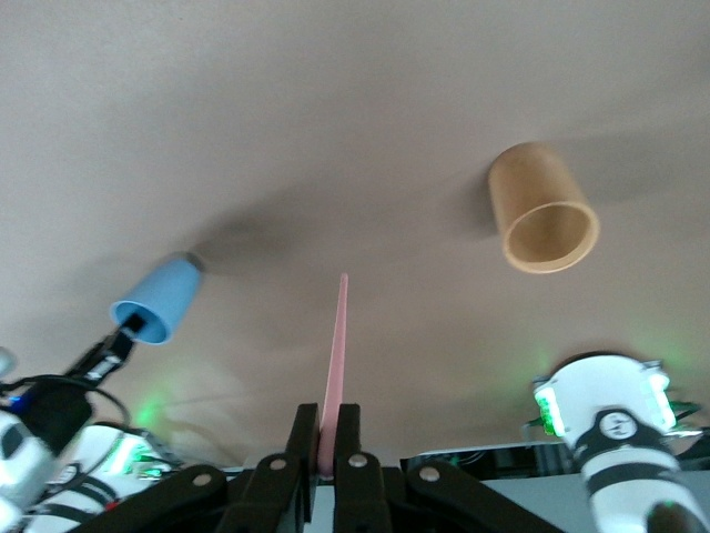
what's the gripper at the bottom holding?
a thin pink stick-like thing
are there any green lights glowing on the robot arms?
yes, there are
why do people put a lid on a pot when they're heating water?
it keeps the heat in so the water boils faster.
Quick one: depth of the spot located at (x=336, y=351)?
21.4 cm
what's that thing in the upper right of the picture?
it's a tan, hollow cup-like cylinder with its open end facing the camera.
